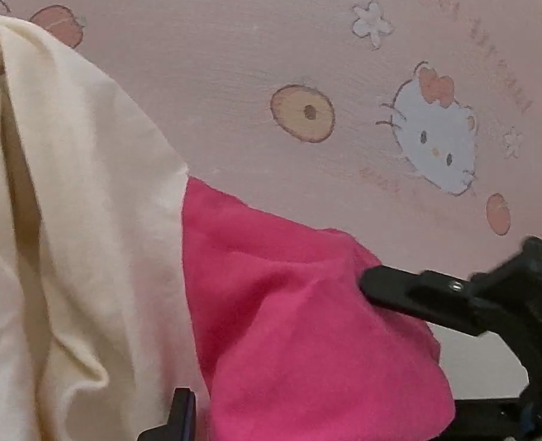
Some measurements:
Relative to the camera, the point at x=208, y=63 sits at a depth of 33.0cm.
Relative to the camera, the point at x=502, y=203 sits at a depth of 46.7cm.
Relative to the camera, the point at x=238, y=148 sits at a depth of 33.5cm.
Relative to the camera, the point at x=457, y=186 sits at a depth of 43.5cm.
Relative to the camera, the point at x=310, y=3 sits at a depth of 33.9cm.
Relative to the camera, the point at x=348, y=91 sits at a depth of 37.6cm.
